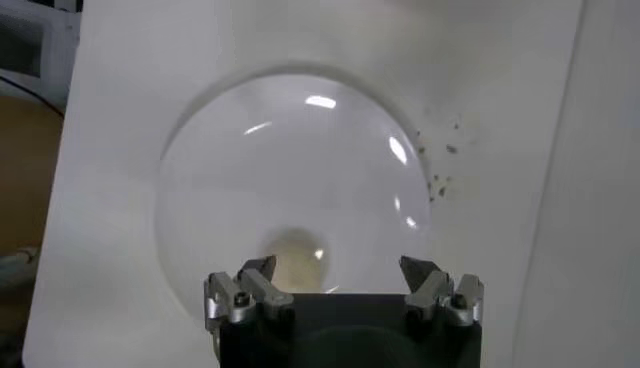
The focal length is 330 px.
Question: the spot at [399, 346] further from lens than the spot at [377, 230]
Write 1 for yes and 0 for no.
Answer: 0

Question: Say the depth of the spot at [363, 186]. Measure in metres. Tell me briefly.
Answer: Maybe 0.397m.

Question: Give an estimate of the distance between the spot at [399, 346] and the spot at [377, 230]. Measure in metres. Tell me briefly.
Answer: 0.279m

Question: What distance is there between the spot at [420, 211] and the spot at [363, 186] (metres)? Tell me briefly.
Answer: Roughly 0.076m.

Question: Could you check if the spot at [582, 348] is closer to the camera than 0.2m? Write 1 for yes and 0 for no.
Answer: 0

